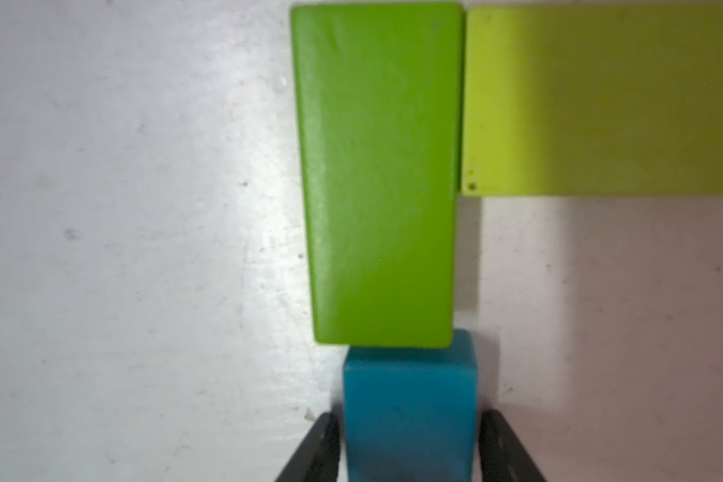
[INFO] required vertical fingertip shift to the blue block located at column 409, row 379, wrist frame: 2.6 centimetres up
